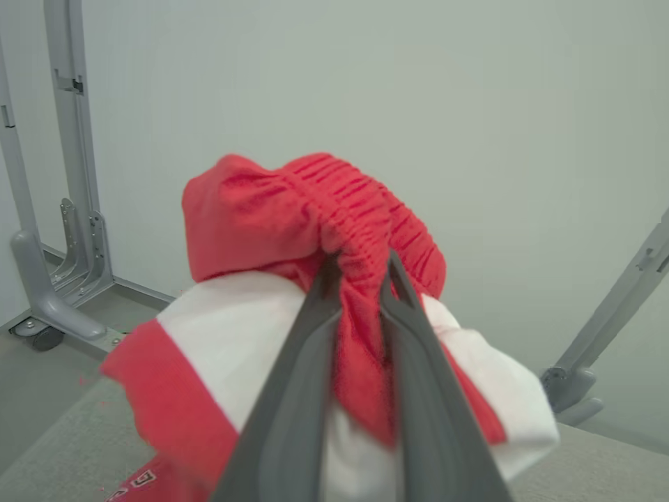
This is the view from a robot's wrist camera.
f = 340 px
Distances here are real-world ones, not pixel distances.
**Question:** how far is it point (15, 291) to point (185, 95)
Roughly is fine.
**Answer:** 497 millimetres

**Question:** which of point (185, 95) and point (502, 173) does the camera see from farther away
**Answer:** point (185, 95)

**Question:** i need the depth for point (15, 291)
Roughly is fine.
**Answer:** 651 millimetres

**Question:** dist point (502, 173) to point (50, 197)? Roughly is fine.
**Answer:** 853 millimetres

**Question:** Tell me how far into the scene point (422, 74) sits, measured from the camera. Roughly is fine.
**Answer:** 466 millimetres

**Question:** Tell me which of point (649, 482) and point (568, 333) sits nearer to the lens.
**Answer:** point (649, 482)

